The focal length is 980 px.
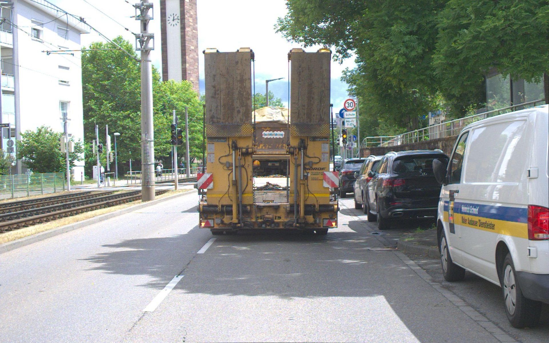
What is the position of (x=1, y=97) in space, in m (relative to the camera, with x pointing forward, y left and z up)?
(70.45, 19.50, 5.05)

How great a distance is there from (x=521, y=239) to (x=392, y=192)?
11.6 m

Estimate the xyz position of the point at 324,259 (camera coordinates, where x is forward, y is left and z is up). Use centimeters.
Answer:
(1519, -81, -141)

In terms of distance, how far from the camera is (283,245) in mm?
17648

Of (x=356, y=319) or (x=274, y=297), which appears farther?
(x=274, y=297)

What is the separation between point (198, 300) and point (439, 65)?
17.4 feet

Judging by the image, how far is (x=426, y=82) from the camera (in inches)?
547

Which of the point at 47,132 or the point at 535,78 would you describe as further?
the point at 47,132

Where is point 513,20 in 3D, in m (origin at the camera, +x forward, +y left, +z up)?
(12.11, -2.98, 1.81)

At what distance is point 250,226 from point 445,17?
5466 millimetres

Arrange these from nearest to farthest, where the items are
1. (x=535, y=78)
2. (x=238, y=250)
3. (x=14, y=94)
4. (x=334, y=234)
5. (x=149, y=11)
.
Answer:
(x=535, y=78), (x=238, y=250), (x=334, y=234), (x=149, y=11), (x=14, y=94)

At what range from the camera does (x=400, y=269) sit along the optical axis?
13.7m

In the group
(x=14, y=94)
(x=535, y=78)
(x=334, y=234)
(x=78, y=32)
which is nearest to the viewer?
(x=535, y=78)

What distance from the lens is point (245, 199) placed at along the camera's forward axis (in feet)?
57.2

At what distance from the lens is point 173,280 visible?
12.6 m

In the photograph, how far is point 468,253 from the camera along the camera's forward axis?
10.9 m

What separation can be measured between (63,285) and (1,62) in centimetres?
6152

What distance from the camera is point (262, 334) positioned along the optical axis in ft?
28.4

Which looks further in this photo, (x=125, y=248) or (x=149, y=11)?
(x=149, y=11)

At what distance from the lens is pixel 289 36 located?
65.5 ft

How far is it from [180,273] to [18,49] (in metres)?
59.1

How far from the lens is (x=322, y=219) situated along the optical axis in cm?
1757

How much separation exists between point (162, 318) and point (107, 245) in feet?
28.0
